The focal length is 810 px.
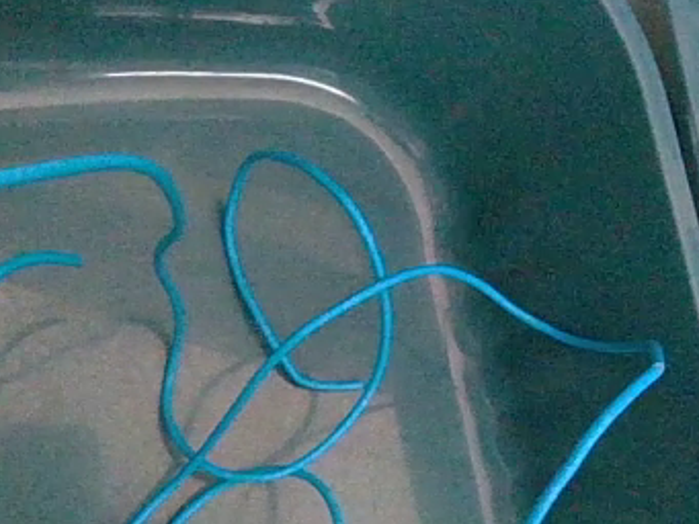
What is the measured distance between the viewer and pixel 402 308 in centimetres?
18.3

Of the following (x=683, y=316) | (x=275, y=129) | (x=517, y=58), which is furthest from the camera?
(x=275, y=129)

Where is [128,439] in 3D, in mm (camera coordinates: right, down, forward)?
(-42, 34, 155)

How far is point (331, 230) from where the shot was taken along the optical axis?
181 mm

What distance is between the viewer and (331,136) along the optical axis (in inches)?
7.31

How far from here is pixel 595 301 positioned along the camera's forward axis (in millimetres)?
156

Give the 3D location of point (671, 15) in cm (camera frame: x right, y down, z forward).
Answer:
(5.9, -4.5, 14.9)

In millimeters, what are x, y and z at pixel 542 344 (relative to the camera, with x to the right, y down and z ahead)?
(41, 18, 170)

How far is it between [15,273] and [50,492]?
0.136 feet

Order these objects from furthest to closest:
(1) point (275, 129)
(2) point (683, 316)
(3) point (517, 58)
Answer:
(1) point (275, 129) → (3) point (517, 58) → (2) point (683, 316)

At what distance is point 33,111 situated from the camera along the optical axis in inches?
6.40

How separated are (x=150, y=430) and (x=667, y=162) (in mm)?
108

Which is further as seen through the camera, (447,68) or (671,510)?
(447,68)

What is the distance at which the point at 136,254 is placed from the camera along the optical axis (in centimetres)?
16.5

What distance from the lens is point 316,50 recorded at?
17.6 centimetres

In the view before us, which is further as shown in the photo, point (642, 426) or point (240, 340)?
point (240, 340)

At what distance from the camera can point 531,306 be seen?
0.562ft

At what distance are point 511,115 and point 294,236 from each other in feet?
0.172

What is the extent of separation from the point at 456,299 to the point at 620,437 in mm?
51

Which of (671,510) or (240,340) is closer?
(671,510)

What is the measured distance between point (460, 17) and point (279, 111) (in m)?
0.045

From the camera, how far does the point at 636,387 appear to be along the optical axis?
0.472ft

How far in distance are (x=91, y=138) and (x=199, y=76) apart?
26mm
